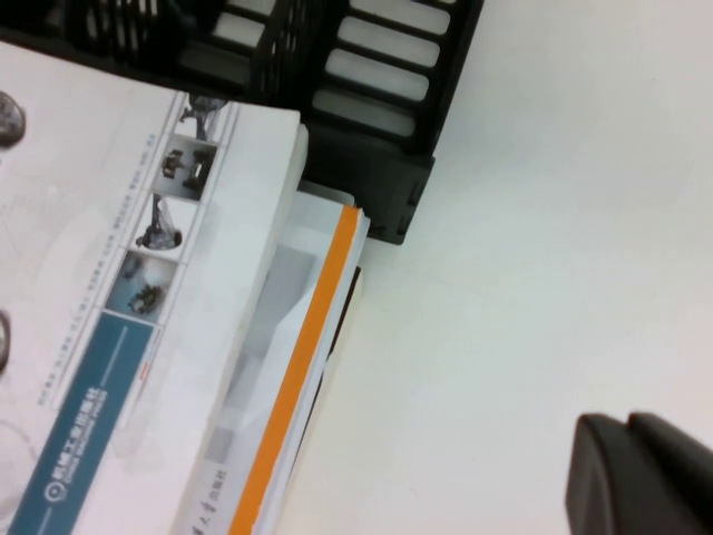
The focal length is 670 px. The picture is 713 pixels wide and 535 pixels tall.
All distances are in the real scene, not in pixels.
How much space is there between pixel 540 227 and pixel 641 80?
0.12 metres

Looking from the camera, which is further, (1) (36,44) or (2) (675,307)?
(2) (675,307)

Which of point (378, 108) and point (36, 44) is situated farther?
point (378, 108)

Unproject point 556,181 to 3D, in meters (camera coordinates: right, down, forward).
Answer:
(0.116, -0.058, 0.391)

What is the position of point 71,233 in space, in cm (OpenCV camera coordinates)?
(-11.1, -1.9, 26.9)

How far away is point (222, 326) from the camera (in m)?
0.26

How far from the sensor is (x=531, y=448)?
1.130ft

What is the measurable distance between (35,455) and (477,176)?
265 mm

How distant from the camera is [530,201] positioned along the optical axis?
0.39 meters

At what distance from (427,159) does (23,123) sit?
0.17 meters

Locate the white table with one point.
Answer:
[535,280]

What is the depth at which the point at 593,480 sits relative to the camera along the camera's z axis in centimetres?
10.5

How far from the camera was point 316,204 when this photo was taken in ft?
0.97

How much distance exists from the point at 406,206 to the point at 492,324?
0.284ft

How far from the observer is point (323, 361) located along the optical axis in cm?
30.8

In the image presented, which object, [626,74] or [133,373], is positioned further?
[626,74]

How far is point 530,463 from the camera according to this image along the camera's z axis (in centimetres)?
34.2

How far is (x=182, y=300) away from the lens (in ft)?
0.86
